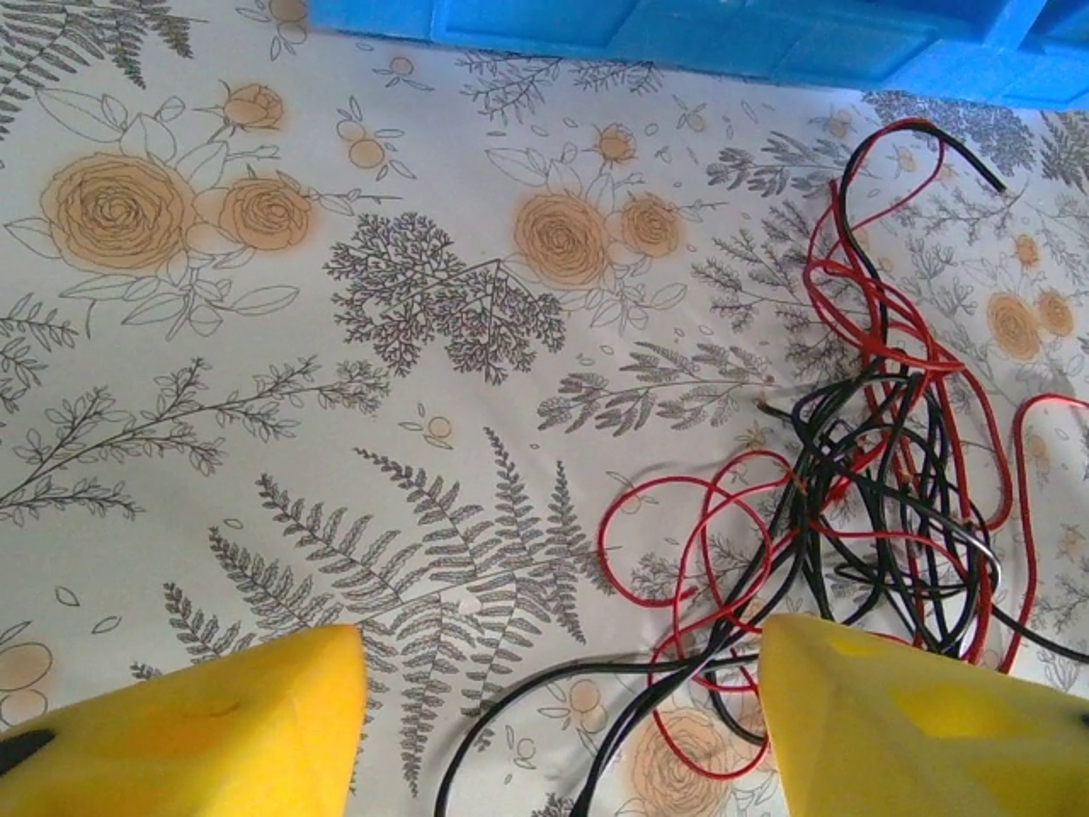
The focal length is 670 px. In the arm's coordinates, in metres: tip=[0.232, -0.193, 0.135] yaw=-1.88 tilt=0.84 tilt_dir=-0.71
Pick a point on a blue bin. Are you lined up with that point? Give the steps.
Blue bin: at (999, 51)
Where the gripper would land if lowered vertically: (405, 637)
Gap right in the image ≈ 0.252 m
Gap up in the image ≈ 0.255 m
Image right, in the arm's axes = (cos(yaw), sin(yaw)) = (cos(-1.88), sin(-1.88)) = (-0.304, -0.953)
Image up, in the arm's axes = (-sin(yaw), cos(yaw)) = (0.953, -0.304)
Move = gap right × image right + gap up × image up = 0.252 × (-0.304, -0.953) + 0.255 × (0.953, -0.304) = (0.166, -0.318) m
Goal = tip + move = (0.232, -0.193) + (0.166, -0.318) = (0.398, -0.511) m
Distance to move = √(0.166² + (-0.318)²) = 0.359 m
Lined up (within 0.02 m)? 0.359 ≥ 0.02, so no
